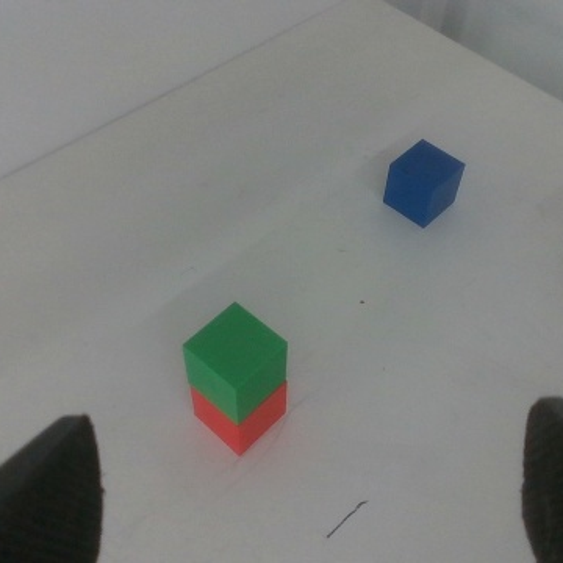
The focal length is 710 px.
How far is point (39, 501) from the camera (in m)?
0.094
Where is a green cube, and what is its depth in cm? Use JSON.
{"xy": [235, 352], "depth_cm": 46.2}
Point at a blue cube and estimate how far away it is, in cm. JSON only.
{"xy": [426, 171], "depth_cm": 64.9}
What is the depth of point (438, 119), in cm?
77.8
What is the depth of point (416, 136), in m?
0.762
